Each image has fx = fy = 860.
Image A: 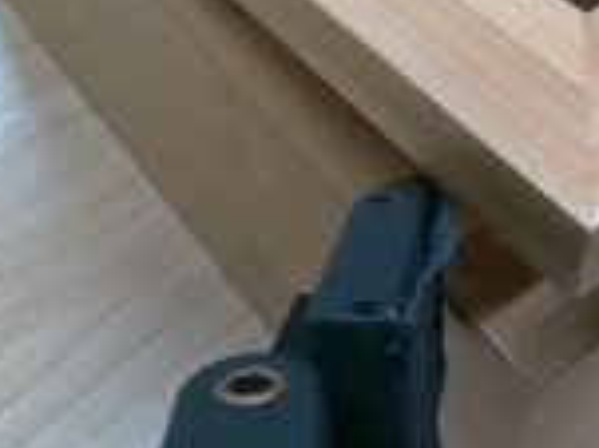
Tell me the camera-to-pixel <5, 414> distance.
7.1 inches

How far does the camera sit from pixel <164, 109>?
6.9 inches

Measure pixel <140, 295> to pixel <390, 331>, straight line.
5.2 inches

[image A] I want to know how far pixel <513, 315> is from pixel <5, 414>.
4.8 inches

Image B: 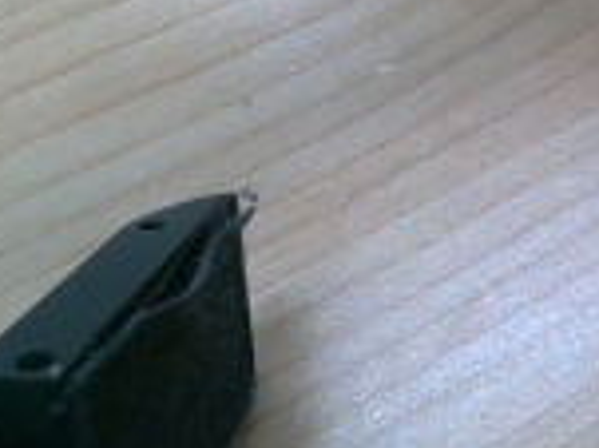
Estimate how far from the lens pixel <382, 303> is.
4.2 inches

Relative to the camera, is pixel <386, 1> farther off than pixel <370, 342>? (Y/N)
Y

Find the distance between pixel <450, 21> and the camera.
4.9 inches

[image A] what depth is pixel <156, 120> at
7.3 inches

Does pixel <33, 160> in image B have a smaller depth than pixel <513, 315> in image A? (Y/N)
N

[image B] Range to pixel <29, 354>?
2.7 inches

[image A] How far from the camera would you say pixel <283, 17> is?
4.1 inches

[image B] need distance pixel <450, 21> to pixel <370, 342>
2.0 inches

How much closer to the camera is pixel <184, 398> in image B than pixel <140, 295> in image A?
4.7 inches

